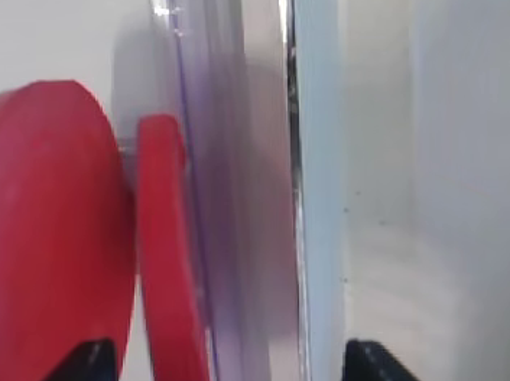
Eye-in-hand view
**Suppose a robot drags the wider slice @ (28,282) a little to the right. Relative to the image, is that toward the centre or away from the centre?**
toward the centre

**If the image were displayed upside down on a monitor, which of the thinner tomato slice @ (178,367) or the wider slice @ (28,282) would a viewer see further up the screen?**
the thinner tomato slice

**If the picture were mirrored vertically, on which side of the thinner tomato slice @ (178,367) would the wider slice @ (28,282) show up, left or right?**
left

